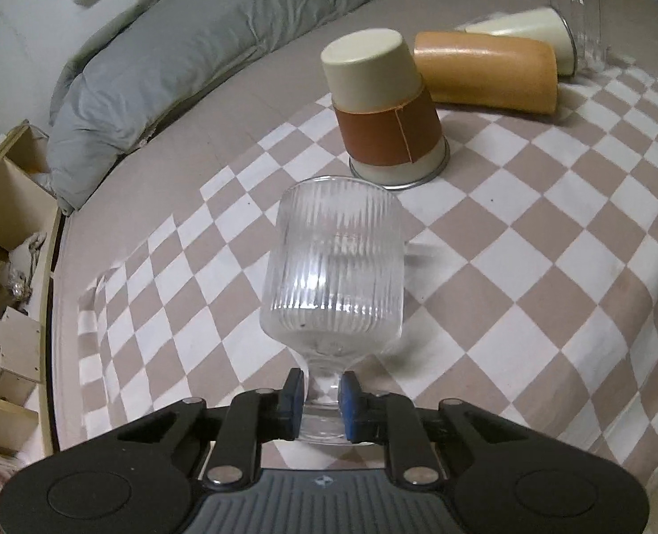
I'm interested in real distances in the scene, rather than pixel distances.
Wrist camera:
line length the spot at pixel (317, 266) to the spot at pixel (152, 188): 528 millimeters.
measured depth of the spot at pixel (174, 447): 64 millimeters.
the spot at pixel (467, 50) z distance from camera: 210 millimeters.
the spot at pixel (152, 188) depth: 537 millimeters.
distance between the spot at pixel (395, 22) and the spot at pixel (467, 50): 539 millimeters.
measured depth of the spot at pixel (177, 78): 661 millimeters.
